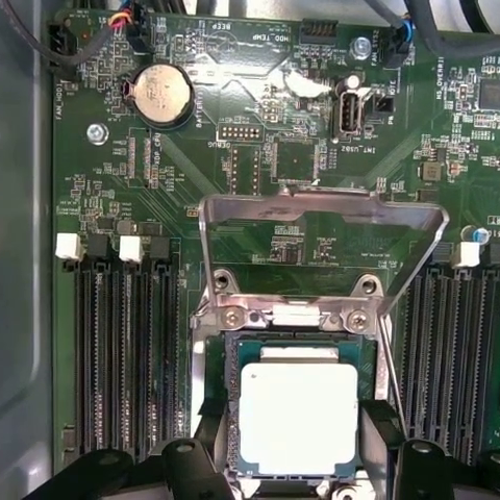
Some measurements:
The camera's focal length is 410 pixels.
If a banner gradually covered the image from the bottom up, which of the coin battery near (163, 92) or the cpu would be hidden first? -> the cpu
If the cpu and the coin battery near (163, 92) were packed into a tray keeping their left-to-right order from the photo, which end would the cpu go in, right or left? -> right
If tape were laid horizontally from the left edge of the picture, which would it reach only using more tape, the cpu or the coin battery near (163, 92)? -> the cpu
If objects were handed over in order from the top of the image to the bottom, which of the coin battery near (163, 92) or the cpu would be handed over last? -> the cpu
